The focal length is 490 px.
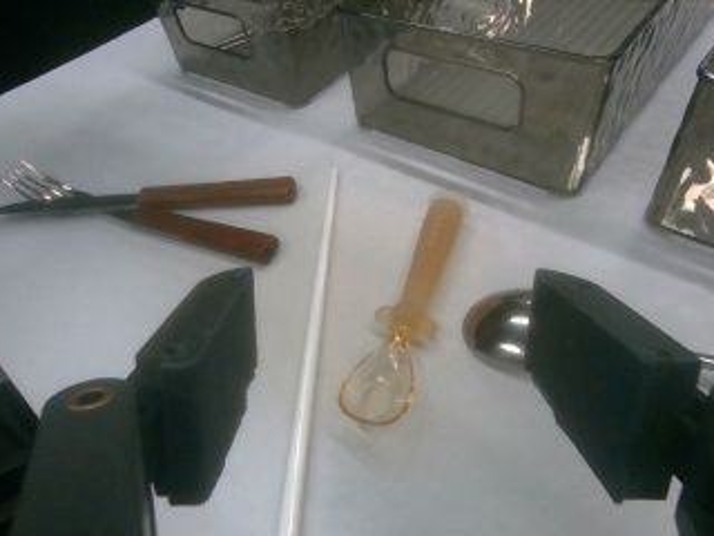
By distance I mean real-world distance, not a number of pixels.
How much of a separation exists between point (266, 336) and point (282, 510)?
0.254 ft

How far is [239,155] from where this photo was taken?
324 millimetres

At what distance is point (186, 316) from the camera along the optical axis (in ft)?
0.26

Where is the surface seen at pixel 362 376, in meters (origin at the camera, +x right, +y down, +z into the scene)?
(0.002, 0.044, 0.196)

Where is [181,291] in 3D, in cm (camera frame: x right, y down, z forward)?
(-9.1, 1.2, 25.0)

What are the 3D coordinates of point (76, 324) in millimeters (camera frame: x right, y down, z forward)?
(-144, 29, 245)

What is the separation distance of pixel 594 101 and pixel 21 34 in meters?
1.12

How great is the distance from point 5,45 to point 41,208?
89.1 centimetres

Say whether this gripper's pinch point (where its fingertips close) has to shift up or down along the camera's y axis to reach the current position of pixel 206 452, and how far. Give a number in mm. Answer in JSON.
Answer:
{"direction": "down", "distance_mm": 20}

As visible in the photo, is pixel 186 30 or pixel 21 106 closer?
pixel 186 30

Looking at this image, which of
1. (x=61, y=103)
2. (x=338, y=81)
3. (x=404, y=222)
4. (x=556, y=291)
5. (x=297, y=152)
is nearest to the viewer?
(x=556, y=291)

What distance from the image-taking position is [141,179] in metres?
0.32

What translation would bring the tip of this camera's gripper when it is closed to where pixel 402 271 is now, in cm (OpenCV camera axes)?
(1.6, -0.5, 12.7)

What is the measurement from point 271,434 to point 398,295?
84 mm

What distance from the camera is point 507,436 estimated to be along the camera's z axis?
18.1 centimetres

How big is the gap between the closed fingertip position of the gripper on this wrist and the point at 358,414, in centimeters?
9.2

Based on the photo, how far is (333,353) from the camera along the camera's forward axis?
0.702 feet

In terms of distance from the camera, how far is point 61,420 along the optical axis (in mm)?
61

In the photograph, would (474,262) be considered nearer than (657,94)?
Yes

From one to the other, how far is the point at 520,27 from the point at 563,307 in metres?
0.37

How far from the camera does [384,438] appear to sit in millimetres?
186

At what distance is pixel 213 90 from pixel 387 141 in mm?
168

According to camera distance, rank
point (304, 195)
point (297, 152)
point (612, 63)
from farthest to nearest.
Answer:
point (297, 152), point (304, 195), point (612, 63)

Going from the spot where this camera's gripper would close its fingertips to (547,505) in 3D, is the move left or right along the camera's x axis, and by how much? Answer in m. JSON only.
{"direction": "right", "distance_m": 0.058}

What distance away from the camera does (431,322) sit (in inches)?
8.16

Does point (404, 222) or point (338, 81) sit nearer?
point (404, 222)

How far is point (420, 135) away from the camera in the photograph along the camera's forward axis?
29.2 cm
